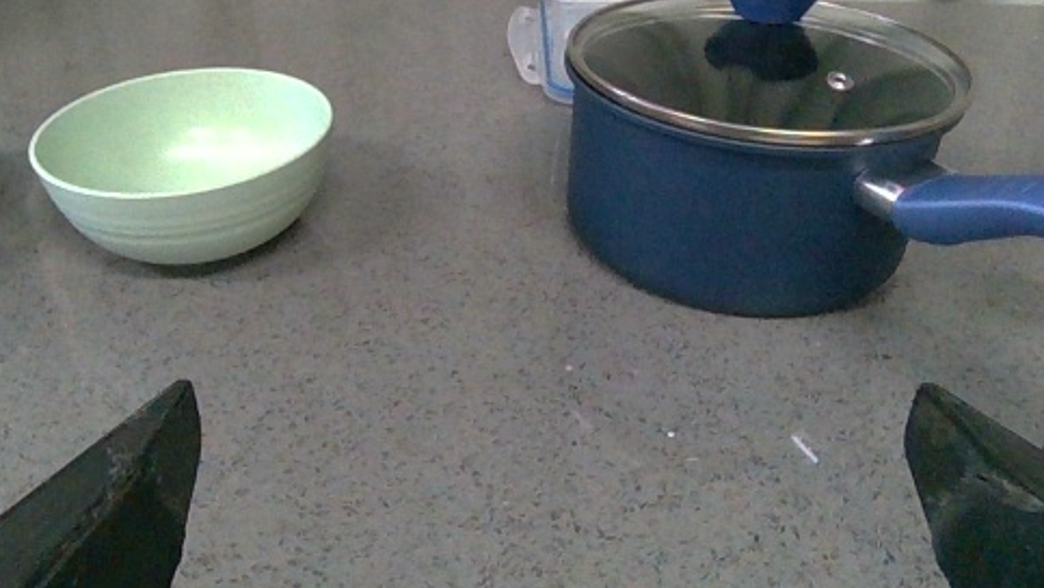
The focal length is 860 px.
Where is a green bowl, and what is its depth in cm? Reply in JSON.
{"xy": [178, 167], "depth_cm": 44.9}
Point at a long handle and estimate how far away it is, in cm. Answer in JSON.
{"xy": [943, 206], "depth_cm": 29.5}
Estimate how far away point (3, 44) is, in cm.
65.9
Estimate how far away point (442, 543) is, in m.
0.268
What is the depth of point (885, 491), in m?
0.284
